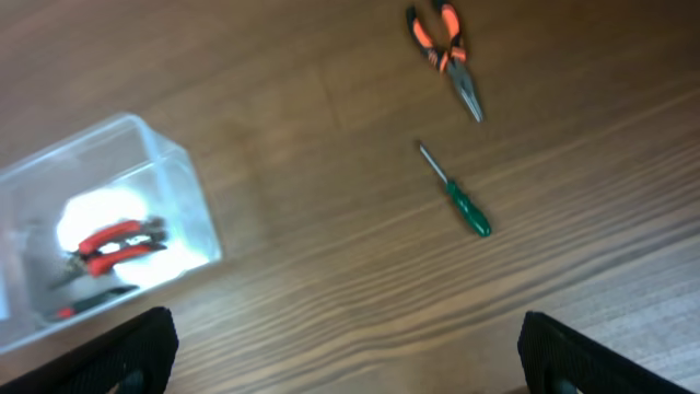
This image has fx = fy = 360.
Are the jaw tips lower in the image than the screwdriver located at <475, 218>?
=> yes
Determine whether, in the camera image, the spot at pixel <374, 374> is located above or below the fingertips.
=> below
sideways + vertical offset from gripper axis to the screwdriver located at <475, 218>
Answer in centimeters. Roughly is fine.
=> 14 centimeters right, 11 centimeters down
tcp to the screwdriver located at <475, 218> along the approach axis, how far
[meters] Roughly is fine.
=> 0.27 meters
